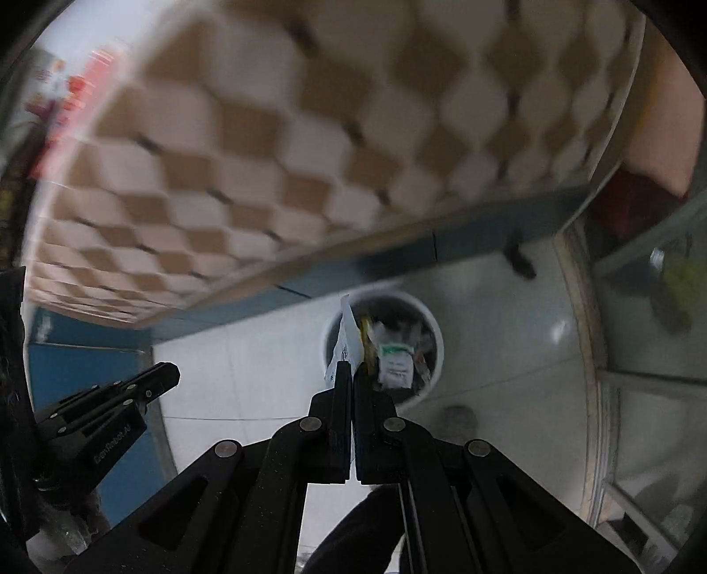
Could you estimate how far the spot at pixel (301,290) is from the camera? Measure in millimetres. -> 676 mm, roughly.
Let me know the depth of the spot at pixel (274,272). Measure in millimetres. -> The depth is 343 mm.
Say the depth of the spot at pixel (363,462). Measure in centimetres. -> That's 6.8 cm.
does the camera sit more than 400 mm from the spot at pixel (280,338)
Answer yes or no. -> yes
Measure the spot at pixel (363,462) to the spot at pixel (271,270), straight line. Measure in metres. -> Just about 0.302 m.
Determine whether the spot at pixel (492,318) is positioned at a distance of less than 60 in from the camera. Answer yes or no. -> yes
